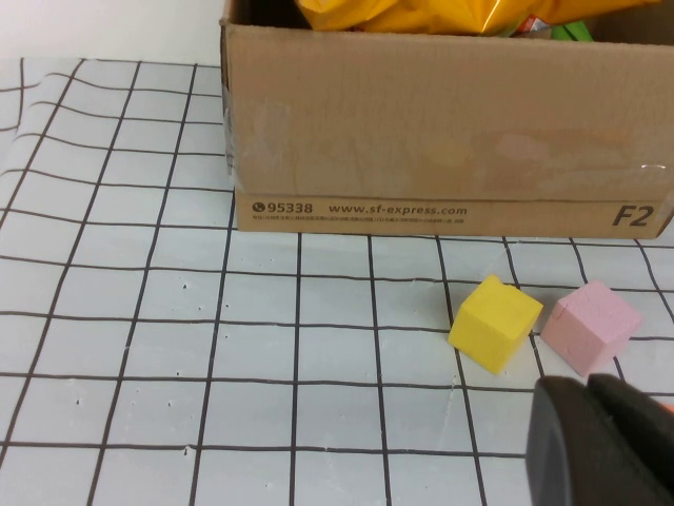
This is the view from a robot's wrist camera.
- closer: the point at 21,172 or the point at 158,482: the point at 158,482
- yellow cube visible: true
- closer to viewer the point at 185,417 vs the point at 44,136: the point at 185,417
